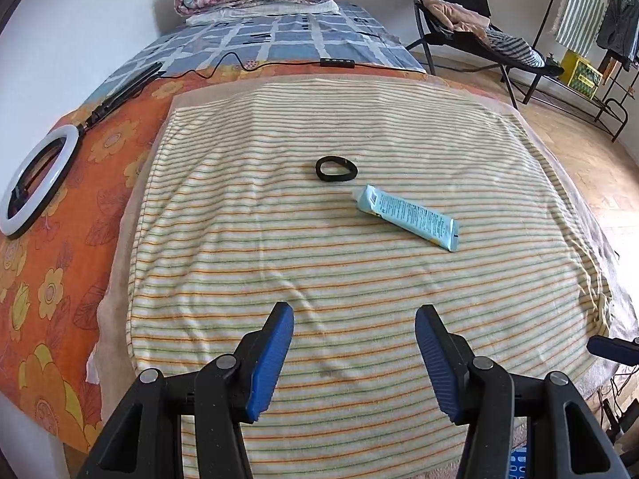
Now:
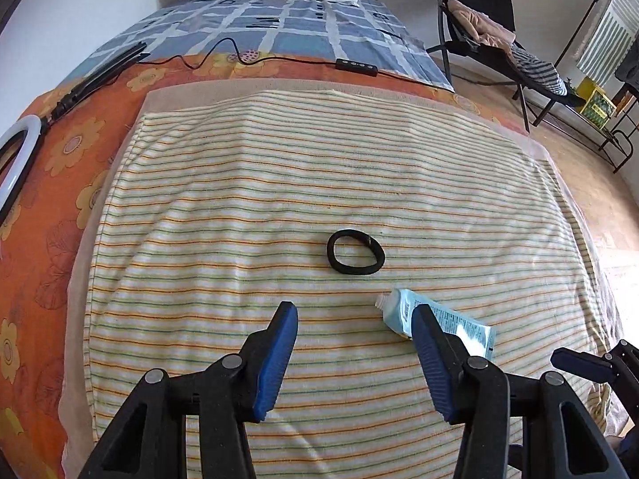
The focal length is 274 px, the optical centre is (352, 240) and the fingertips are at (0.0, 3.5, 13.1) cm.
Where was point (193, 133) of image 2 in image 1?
[216, 115]
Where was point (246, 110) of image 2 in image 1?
[254, 97]
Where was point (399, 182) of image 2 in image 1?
[369, 130]
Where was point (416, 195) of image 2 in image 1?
[384, 136]
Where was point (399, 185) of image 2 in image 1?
[370, 131]
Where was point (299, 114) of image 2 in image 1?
[293, 96]
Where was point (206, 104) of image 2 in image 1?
[223, 98]
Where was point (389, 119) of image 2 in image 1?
[362, 92]
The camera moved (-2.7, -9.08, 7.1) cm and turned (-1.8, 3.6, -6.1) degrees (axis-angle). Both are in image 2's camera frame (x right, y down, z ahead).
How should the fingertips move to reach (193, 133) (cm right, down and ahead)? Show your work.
Same point in image 1: (216, 115)
Lens distortion: too large to triangulate
Depth ≈ 21.6 cm
Right of the camera ≈ -15.2 cm
Down from the camera ≈ -10.2 cm
Offset = (right, down, depth) − fingertips = (-15.2, -10.2, 21.6) − (0.0, 3.5, 13.1) = (-15.2, -13.7, 8.5) cm
Between the fingers? no
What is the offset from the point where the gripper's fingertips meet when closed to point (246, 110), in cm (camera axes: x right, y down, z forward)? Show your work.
Same point in image 1: (254, 97)
Lens distortion: too large to triangulate
Depth ≈ 23.6 cm
Right of the camera ≈ -10.5 cm
Down from the camera ≈ -12.9 cm
Offset = (right, down, depth) − fingertips = (-10.5, -12.9, 23.6) − (0.0, 3.5, 13.1) = (-10.5, -16.4, 10.5) cm
Between the fingers? no
